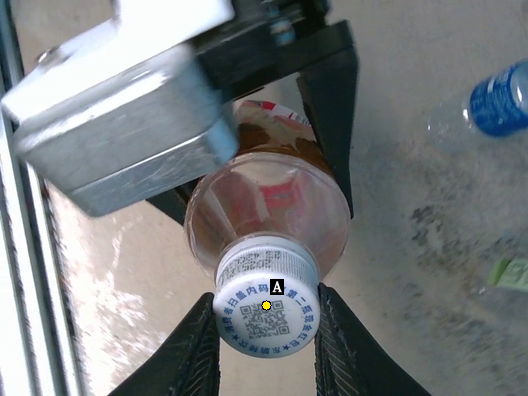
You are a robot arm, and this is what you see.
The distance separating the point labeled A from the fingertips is 12 millimeters.
